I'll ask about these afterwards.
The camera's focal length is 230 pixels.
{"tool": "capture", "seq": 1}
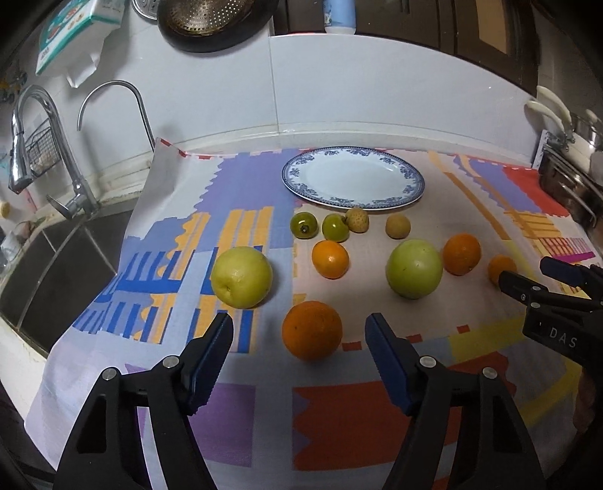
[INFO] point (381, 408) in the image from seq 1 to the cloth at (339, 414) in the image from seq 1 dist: 2.9 centimeters
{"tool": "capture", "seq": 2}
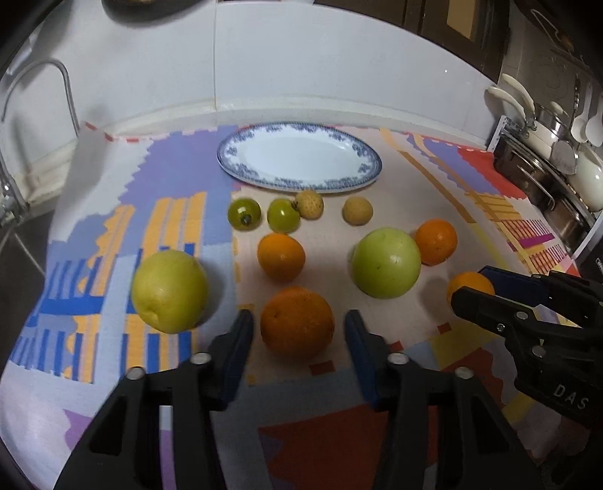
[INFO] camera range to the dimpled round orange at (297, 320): 10.8 centimeters
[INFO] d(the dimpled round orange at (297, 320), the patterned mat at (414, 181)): 28.2 centimeters
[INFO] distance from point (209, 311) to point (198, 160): 22.4 centimeters
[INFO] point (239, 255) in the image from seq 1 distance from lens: 17.0 centimeters
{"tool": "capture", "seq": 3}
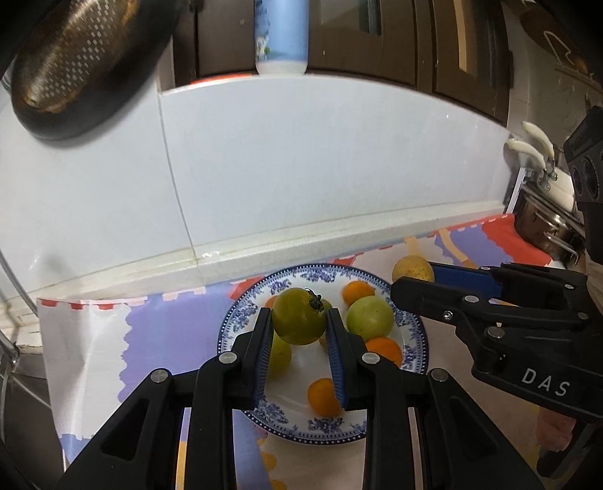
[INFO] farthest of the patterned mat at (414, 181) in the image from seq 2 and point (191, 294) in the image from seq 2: The patterned mat at (414, 181) in the image from seq 2
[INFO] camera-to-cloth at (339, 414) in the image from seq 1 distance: 12.3 centimeters
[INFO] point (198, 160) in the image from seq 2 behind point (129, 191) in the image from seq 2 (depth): 4.8 centimeters
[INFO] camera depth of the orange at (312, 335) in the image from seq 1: 13.4 centimeters
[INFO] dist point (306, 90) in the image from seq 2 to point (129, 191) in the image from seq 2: 32.6 centimeters
